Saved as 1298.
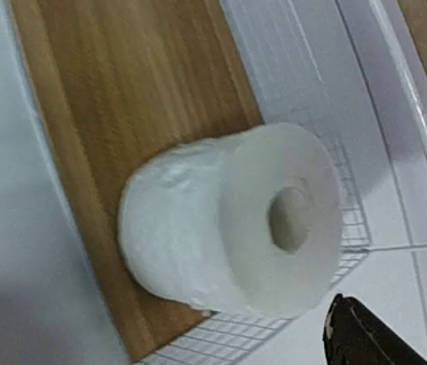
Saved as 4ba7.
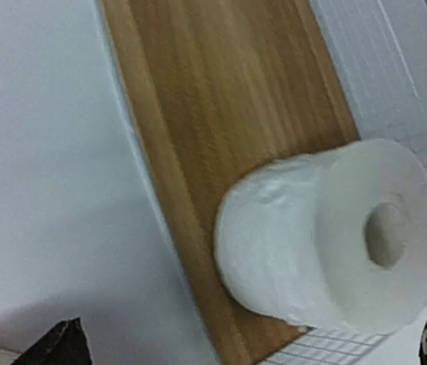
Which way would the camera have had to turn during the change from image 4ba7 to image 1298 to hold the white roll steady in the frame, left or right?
left
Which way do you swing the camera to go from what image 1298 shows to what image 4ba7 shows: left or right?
left
